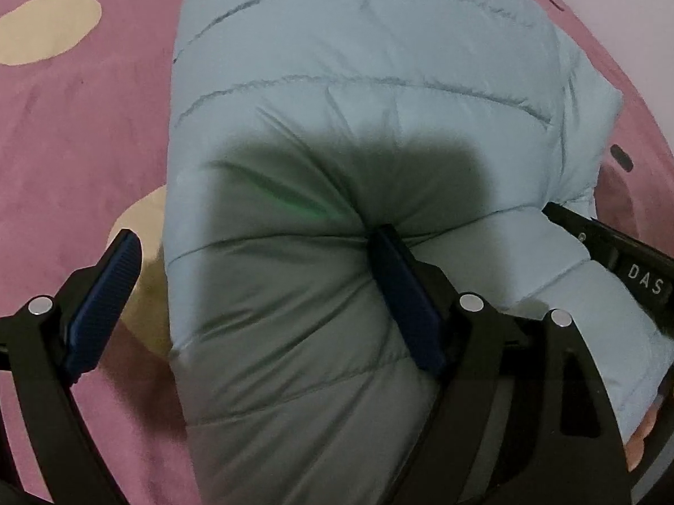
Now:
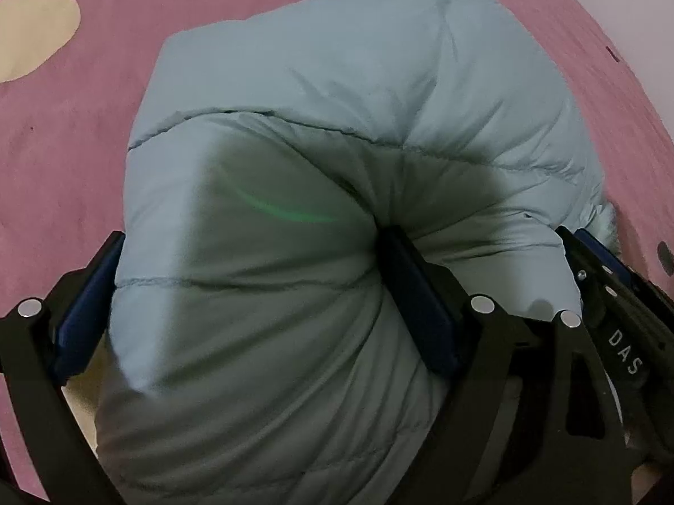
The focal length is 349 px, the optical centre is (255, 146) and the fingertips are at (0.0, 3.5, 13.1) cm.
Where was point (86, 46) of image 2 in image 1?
[111, 24]
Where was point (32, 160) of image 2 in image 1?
[86, 98]
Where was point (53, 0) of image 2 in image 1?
out of view
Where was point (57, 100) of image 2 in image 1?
[98, 59]
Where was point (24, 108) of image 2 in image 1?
[71, 68]
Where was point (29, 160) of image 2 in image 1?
[83, 99]
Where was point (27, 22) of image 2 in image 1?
[55, 16]
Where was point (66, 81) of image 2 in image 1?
[101, 48]
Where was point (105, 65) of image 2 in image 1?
[130, 36]
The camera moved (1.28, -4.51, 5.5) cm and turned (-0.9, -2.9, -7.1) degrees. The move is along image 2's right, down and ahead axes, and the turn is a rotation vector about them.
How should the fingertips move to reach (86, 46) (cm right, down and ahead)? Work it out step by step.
In image 1: (111, 24)
Lens distortion: large, but it has little effect on this depth
Corrected for the turn = (111, 24) rotated by (0.9, 2.9, 7.1) degrees = (147, 4)
Parallax in x = 147 − 86 = 61 px
Pixels from centre = 147 − 255 = -108 px
Depth = (focal length × move right − pixels from centre × move ahead) ÷ parallax = (349 × 1.28 − (-108) × 5.5) ÷ 61 = (446.72 − (-594)) ÷ 61 = 1040.72 ÷ 61 = 17.1 cm
Right of the camera ≈ -9.4 cm
Down from the camera ≈ -5.5 cm
Offset = (right, down, depth) − fingertips = (-9.4, -5.5, 17.1) − (0.0, 3.5, 13.1) = (-9.4, -9.0, 4.0) cm
Between the fingers? no
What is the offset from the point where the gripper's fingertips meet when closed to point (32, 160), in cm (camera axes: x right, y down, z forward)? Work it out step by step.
In image 1: (86, 98)
Lens distortion: too large to triangulate
Depth ≈ 12.4 cm
Right of the camera ≈ -9.3 cm
Down from the camera ≈ 0.6 cm
Offset = (right, down, depth) − fingertips = (-9.3, 0.6, 12.4) − (0.0, 3.5, 13.1) = (-9.3, -2.9, -0.7) cm
Between the fingers? no
